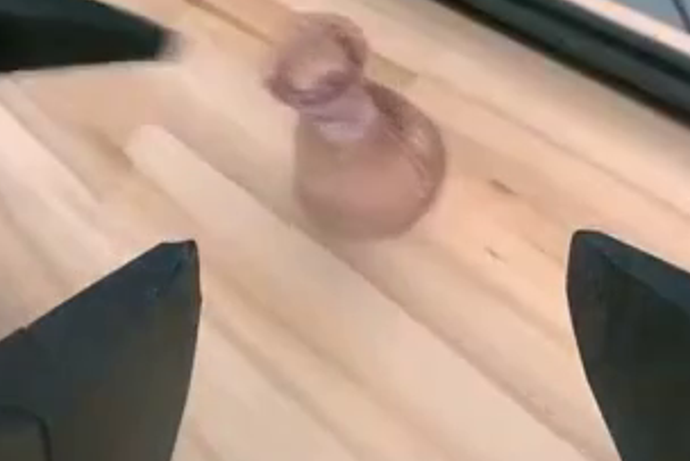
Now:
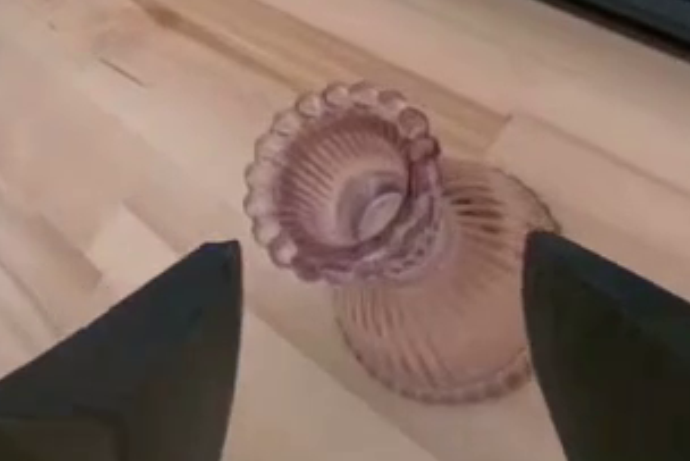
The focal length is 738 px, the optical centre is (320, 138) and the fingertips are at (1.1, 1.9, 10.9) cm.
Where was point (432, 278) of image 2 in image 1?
[355, 147]
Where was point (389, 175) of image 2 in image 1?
[340, 65]
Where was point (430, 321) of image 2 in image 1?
[350, 178]
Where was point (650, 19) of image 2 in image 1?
[536, 33]
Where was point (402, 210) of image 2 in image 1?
[341, 88]
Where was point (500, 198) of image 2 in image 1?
[406, 119]
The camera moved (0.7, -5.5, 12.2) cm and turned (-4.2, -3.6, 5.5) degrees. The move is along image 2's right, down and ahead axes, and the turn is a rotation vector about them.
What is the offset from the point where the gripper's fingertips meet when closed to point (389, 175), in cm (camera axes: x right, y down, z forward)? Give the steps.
Same point in image 1: (340, 65)
Lens distortion: small
Corrected for the turn = (340, 65) rotated by (4.2, 3.6, -5.5) degrees = (377, 6)
Parallax in y = 6 - 175 = -169 px
Pixels from centre = 6 - 138 = -132 px
Depth = (focal length × move down - pixels from centre × move ahead) / parallax = (738 × (-5.5) - (-132) × 12.2) / (-169) = (-4059 - (-1610.4)) / (-169) = -2448.6 / (-169) = 14.5 cm
Right of the camera = (x - centre x) × depth / focal length = (389 - 320) × 14.5 / 738 = 1.4 cm
Down from the camera = (y - centre y) × depth / focal length = (175 - 138) × 14.5 / 738 = 0.7 cm
Offset = (right, down, depth) - fingertips = (1.4, 0.7, 14.5) - (1.1, 1.9, 10.9) = (0.3, -1.2, 3.6) cm
Would the fingertips close on that exact spot? no
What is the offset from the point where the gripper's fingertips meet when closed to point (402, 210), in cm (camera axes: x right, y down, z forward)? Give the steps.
Same point in image 1: (341, 88)
Lens distortion: small
Corrected for the turn = (341, 88) rotated by (4.2, 3.6, -5.5) degrees = (380, 29)
Parallax in y = 29 - 210 = -181 px
Pixels from centre = 29 - 138 = -109 px
Depth = (focal length × move down - pixels from centre × move ahead) / parallax = (738 × (-5.5) - (-109) × 12.2) / (-181) = (-4059 - (-1329.8)) / (-181) = -2729.2 / (-181) = 15.1 cm
Right of the camera = (x - centre x) × depth / focal length = (402 - 320) × 15.1 / 738 = 1.7 cm
Down from the camera = (y - centre y) × depth / focal length = (210 - 138) × 15.1 / 738 = 1.5 cm
Offset = (right, down, depth) - fingertips = (1.7, 1.5, 15.1) - (1.1, 1.9, 10.9) = (0.6, -0.4, 4.2) cm
Would the fingertips close on that exact spot? no
